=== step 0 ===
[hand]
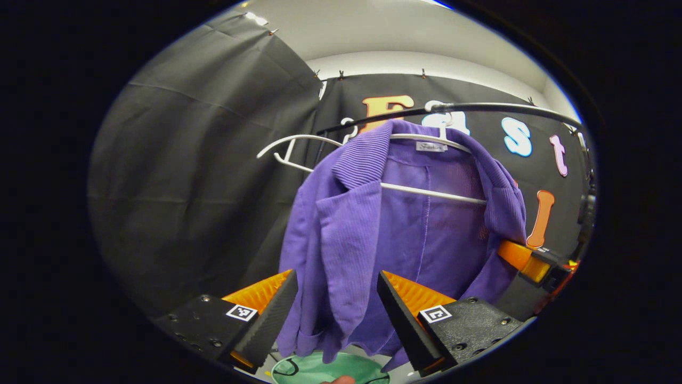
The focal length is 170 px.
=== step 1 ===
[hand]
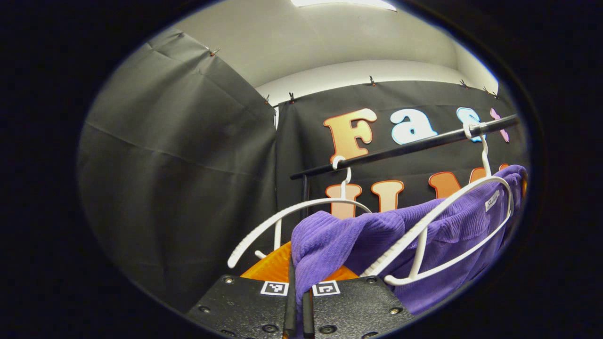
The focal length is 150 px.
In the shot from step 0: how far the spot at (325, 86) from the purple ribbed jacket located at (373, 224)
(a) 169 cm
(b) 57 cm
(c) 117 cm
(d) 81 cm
(c)
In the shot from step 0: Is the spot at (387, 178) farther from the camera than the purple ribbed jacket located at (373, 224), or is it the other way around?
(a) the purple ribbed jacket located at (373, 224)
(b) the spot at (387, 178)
(b)
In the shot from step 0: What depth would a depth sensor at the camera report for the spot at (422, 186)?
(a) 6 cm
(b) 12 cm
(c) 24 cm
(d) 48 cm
(c)
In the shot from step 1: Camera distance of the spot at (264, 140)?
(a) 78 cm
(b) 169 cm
(a)
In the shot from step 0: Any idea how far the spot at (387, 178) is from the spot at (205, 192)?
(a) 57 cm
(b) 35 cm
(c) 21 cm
(a)
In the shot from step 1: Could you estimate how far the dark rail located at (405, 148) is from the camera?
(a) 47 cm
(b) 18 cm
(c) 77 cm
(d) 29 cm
(b)
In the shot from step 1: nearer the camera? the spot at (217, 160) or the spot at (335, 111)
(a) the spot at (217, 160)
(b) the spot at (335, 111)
(a)
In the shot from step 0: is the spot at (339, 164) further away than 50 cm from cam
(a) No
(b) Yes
(a)
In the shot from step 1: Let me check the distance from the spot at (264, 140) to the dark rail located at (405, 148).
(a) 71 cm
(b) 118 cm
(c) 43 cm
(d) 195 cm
(a)
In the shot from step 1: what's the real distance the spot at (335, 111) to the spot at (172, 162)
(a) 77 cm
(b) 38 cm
(a)
